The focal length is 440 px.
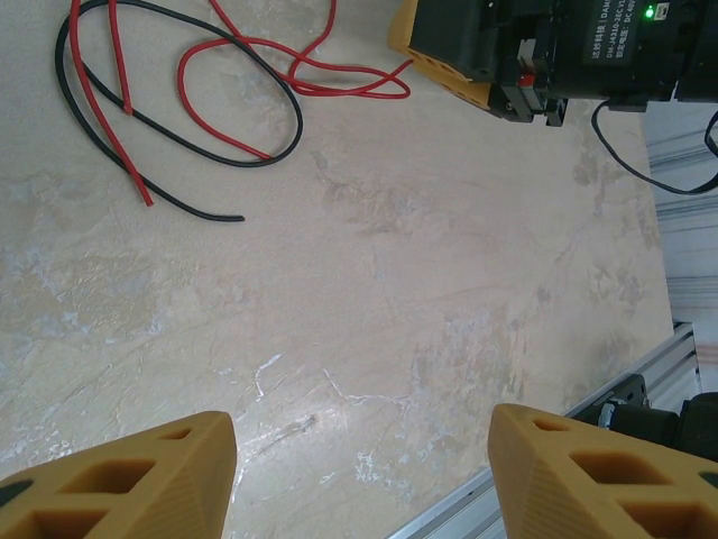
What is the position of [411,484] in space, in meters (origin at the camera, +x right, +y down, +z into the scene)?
(0.041, 0.158, 0.316)

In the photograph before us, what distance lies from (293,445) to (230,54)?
23.7 centimetres

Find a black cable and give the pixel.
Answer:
[226,218]

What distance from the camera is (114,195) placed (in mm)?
217

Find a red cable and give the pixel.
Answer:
(359,90)

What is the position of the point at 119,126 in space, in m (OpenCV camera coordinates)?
(-0.119, -0.071, 0.220)

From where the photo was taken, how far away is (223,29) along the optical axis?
0.26 meters

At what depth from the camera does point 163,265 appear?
0.23 meters

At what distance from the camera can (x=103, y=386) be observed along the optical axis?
0.21 m

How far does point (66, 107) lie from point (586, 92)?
0.26 metres

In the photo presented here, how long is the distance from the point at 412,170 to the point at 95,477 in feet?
1.00

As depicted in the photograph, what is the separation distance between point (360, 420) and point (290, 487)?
0.06 meters

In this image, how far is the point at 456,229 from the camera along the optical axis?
36.4cm

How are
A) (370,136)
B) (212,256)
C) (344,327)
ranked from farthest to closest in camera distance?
(370,136), (344,327), (212,256)

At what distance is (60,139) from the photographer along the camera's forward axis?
20.4 cm

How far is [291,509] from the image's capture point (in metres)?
0.26

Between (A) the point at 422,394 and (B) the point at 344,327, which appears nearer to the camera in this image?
(B) the point at 344,327

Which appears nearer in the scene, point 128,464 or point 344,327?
point 128,464

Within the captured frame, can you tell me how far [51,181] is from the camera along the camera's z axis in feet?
0.66
